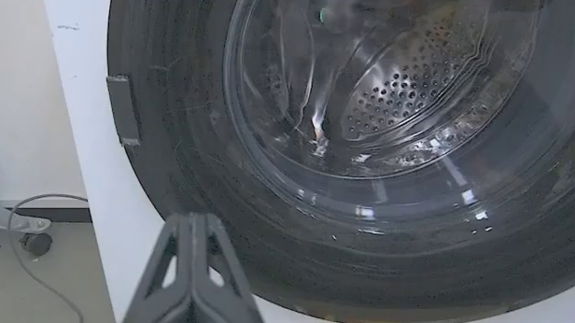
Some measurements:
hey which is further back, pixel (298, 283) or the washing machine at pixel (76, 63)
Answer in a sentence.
From the camera's viewpoint, the farther of pixel (298, 283) and the washing machine at pixel (76, 63) is pixel (298, 283).

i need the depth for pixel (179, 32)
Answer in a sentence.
From the lens, pixel (179, 32) is about 38.0 centimeters away.

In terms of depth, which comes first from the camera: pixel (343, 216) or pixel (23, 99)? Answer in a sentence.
Of pixel (343, 216) and pixel (23, 99), the shallower in depth is pixel (343, 216).

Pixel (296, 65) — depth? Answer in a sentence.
The camera depth at pixel (296, 65) is 45.1 centimeters.

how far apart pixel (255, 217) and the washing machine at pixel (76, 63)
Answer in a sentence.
As the crow flies, pixel (255, 217) to the washing machine at pixel (76, 63) is 22.2 centimeters.

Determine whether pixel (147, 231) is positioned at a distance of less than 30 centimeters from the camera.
no

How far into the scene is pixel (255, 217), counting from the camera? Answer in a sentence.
Seen from the camera, pixel (255, 217) lies at a depth of 44.9 centimeters.

